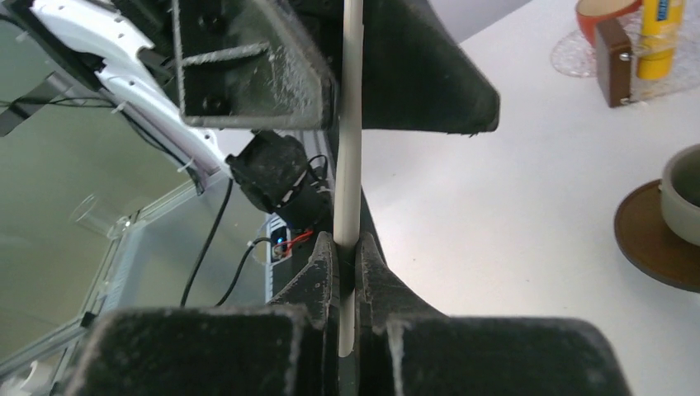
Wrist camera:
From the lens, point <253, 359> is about 3.1 cm away.
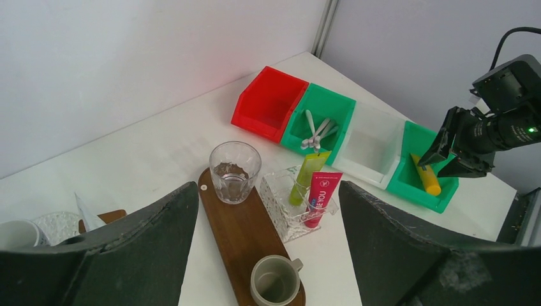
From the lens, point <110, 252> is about 6.8 cm away.
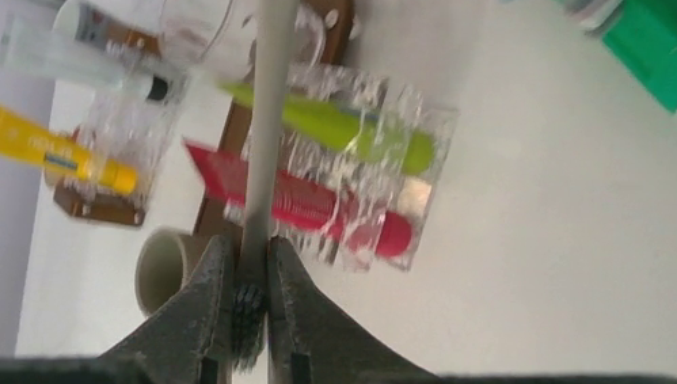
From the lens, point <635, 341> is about 27.8 cm away.
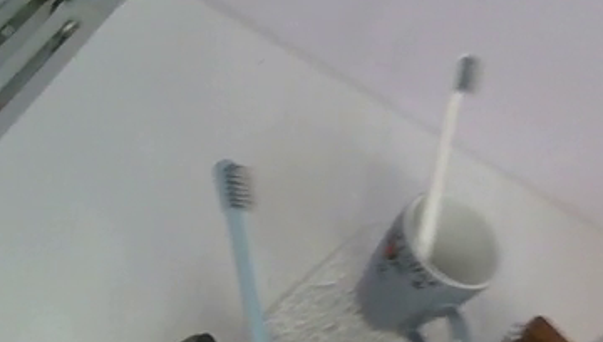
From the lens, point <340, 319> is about 46.3 cm away.
